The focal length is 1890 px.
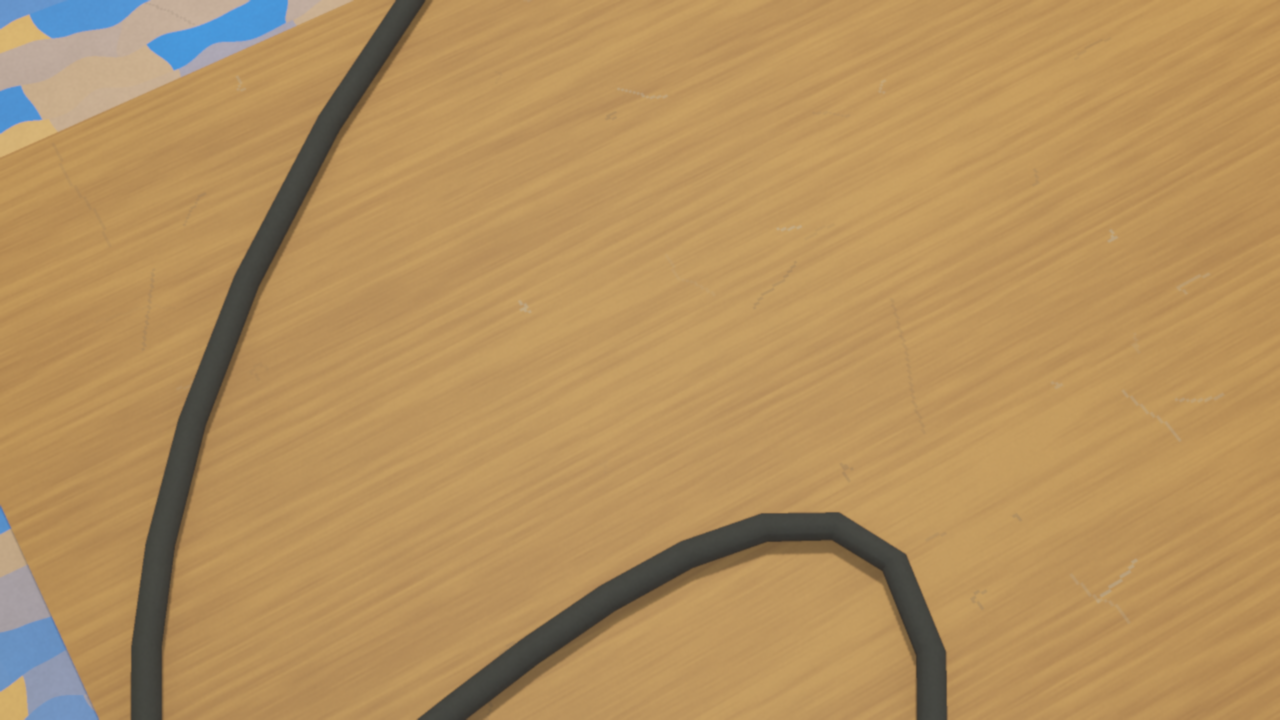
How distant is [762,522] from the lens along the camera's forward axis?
0.32 m

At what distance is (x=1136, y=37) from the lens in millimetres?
373

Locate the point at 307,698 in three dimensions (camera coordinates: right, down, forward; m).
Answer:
(-0.054, 0.055, 0.311)

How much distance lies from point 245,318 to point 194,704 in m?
0.07

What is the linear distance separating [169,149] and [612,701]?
138 mm

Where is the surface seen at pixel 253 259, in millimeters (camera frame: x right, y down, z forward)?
(-70, -18, 343)

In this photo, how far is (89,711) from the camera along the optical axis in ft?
1.02

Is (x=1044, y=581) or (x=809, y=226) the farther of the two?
(x=809, y=226)

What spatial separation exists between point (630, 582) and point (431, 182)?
0.09 metres

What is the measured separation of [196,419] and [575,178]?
0.274 feet

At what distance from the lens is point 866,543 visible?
318mm

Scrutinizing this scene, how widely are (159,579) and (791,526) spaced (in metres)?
0.11

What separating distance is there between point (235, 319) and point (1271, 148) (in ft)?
0.65

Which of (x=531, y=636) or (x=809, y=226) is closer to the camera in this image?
(x=531, y=636)

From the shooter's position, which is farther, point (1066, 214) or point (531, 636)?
point (1066, 214)

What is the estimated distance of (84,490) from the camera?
12.90 inches

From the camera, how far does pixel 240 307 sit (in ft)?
1.11

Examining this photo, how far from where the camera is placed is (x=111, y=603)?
1.044 feet

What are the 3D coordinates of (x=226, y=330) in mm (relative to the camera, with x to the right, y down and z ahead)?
(-73, -5, 337)

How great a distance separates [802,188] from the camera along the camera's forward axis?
0.36 metres

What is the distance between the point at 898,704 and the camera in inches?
12.21
